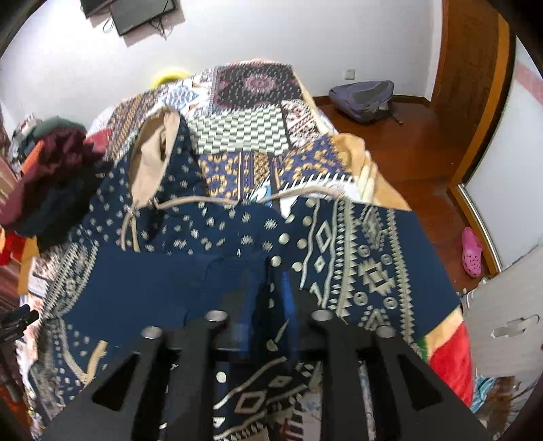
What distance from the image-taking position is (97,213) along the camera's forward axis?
281 millimetres

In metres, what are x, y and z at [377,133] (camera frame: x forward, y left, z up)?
(1.117, -0.724, 0.586)

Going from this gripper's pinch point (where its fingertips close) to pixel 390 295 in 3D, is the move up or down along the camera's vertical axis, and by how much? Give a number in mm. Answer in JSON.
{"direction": "down", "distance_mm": 25}

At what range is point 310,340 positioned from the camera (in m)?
0.07

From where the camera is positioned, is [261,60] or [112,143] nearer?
[112,143]

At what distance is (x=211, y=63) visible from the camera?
3.403 ft

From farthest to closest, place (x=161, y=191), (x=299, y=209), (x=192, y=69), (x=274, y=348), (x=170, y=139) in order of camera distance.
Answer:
(x=192, y=69) → (x=170, y=139) → (x=161, y=191) → (x=299, y=209) → (x=274, y=348)

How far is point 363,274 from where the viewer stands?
16.0 centimetres

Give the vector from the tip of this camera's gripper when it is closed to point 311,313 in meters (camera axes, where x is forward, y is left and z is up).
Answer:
(-0.050, -0.018, 0.000)

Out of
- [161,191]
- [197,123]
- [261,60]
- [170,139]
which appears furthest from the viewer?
[261,60]

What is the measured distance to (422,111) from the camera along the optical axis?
4.047ft

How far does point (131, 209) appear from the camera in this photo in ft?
0.89

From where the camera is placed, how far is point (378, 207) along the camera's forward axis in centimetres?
20.9

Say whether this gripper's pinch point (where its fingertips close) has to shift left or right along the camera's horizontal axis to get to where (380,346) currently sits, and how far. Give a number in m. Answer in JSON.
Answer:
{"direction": "right", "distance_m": 0.040}

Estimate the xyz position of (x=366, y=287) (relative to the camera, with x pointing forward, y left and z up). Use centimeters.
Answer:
(15.4, -8.4, -5.2)

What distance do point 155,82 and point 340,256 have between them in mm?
1539

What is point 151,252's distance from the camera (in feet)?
0.81

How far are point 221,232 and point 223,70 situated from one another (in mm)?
612

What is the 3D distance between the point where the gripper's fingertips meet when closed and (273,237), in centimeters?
5.2

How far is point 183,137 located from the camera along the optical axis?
0.32m

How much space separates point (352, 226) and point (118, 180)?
1.276 feet

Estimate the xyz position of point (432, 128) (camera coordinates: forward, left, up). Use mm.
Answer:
(1114, -1317, 754)

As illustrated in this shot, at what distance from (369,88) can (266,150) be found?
1203mm

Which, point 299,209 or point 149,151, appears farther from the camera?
point 149,151

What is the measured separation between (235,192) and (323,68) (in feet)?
4.64

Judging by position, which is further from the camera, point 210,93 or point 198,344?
point 210,93

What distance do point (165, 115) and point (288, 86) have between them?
0.36 m
